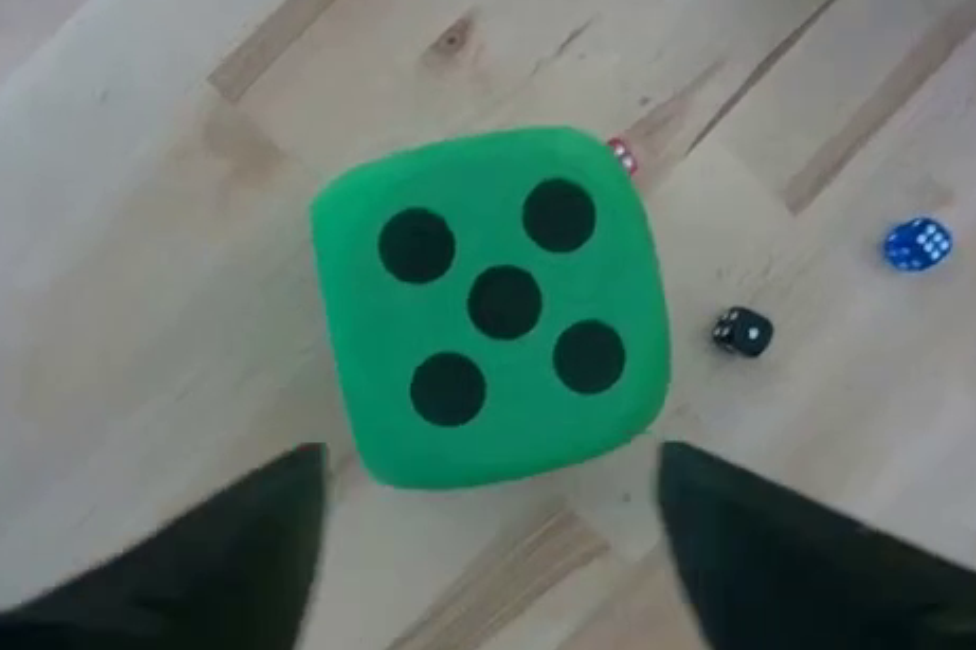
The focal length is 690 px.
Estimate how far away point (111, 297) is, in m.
0.22
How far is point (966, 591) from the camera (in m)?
0.06
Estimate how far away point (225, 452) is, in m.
0.23
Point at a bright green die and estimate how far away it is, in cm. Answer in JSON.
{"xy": [490, 308], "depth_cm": 15.3}
